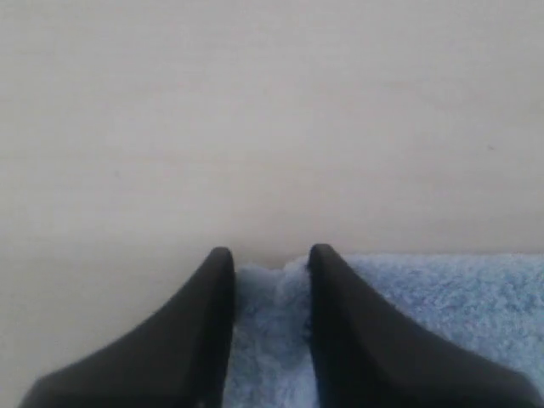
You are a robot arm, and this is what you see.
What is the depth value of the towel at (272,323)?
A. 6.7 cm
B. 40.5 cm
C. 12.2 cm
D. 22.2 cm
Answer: C
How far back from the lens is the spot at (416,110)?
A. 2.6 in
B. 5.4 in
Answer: B
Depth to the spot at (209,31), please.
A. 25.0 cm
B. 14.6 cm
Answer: B
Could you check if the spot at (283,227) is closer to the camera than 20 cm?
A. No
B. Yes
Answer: B
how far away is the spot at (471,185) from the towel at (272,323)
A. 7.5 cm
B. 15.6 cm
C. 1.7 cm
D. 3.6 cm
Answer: A
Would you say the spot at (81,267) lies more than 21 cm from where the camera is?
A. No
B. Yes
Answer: A
